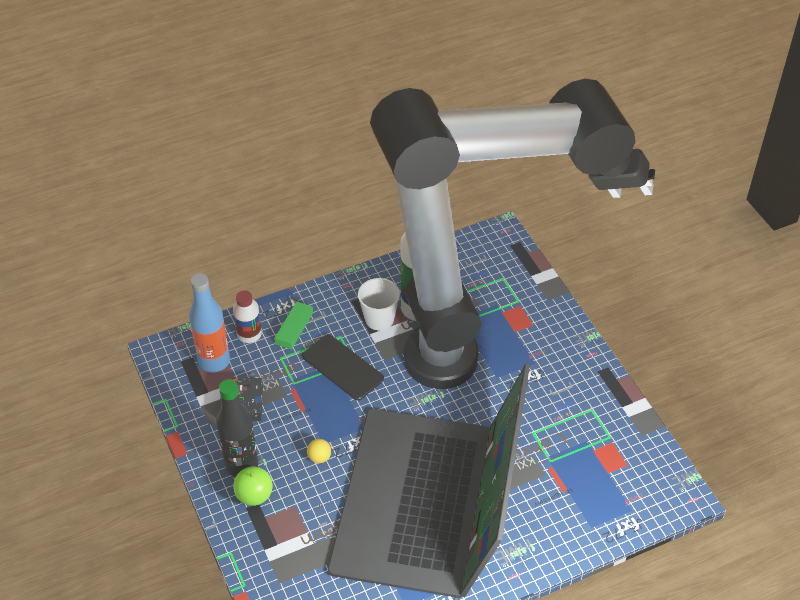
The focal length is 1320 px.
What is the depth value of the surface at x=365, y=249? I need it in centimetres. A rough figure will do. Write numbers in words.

three hundred seventy-eight centimetres

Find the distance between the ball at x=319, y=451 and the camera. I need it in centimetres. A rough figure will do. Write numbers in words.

two hundred thirty centimetres

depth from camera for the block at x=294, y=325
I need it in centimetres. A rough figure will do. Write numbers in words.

two hundred fifty-one centimetres

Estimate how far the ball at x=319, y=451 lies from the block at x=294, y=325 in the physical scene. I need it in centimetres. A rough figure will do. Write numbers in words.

thirty-one centimetres

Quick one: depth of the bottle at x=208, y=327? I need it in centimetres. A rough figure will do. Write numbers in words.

two hundred thirty-six centimetres

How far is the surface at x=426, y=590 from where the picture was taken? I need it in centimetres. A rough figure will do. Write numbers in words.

two hundred seventeen centimetres

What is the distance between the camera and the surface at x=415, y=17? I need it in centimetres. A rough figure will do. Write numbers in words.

four hundred forty-six centimetres

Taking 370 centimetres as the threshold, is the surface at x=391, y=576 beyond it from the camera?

no

